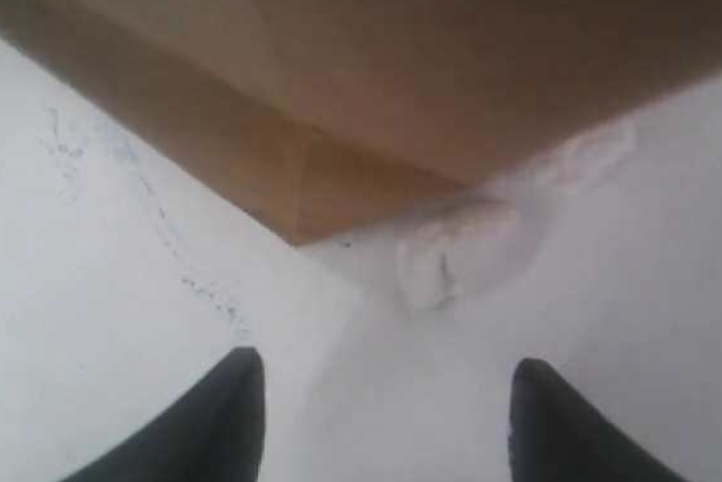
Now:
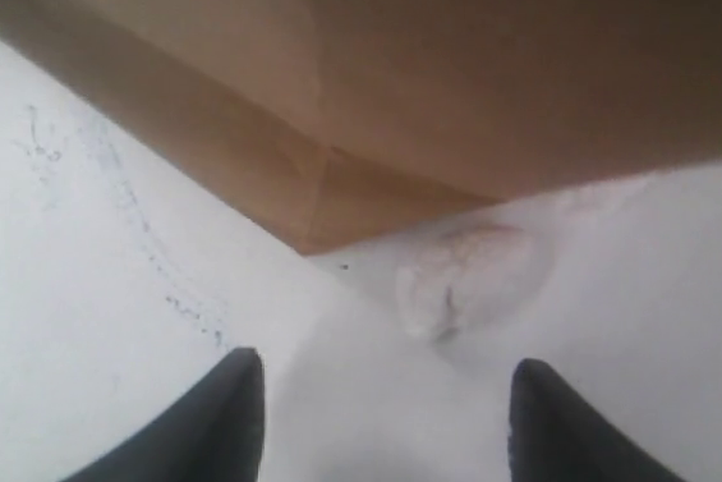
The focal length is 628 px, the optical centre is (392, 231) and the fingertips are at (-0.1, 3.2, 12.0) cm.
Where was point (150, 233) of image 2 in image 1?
[165, 220]
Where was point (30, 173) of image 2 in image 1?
[54, 169]
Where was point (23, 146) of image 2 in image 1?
[47, 145]
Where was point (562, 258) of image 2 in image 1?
[548, 229]
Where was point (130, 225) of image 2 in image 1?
[147, 214]
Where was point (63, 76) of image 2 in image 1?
[69, 78]
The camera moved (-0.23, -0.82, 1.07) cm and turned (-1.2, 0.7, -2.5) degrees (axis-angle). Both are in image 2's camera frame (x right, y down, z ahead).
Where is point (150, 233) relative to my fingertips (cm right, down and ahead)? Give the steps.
Same point in image 1: (165, 220)
Lens distortion: small
Without the rotation = (165, 220) rotated by (1.2, -0.7, 2.5) degrees = (157, 197)
Shift in y = 197 - 233 = -36 px
Pixels from centre = 197 - 231 = -34 px
Depth = (focal length × move down - pixels from centre × move ahead) / shift = (628 × (-0.82) - (-34) × 1.07) / (-36) = (-514.96 - (-36.38)) / (-36) = -478.58 / (-36) = 13.3 cm
Right of the camera = (x - centre x) × depth / focal length = (150 - 392) × 13.3 / 628 = -5.1 cm
Down from the camera = (y - centre y) × depth / focal length = (233 - 231) × 13.3 / 628 = 0.0 cm
Offset = (right, down, depth) - fingertips = (-5.1, 0.0, 13.3) - (-0.1, 3.2, 12.0) = (-5.0, -3.2, 1.3) cm
Is that point where the fingertips would close? no
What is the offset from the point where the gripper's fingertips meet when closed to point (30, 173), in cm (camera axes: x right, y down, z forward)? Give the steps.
Same point in image 1: (54, 169)
Lens distortion: small
Without the rotation = (54, 169) rotated by (1.2, -0.7, 2.5) degrees = (47, 140)
Shift in y = 140 - 173 = -33 px
Pixels from centre = 140 - 231 = -91 px
Depth = (focal length × move down - pixels from centre × move ahead) / shift = (628 × (-0.82) - (-91) × 1.07) / (-33) = (-514.96 - (-97.37)) / (-33) = -417.59 / (-33) = 12.7 cm
Right of the camera = (x - centre x) × depth / focal length = (30 - 392) × 12.7 / 628 = -7.3 cm
Down from the camera = (y - centre y) × depth / focal length = (173 - 231) × 12.7 / 628 = -1.2 cm
Offset = (right, down, depth) - fingertips = (-7.3, -1.2, 12.7) - (-0.1, 3.2, 12.0) = (-7.2, -4.4, 0.7) cm
Is that point where the fingertips would close? no
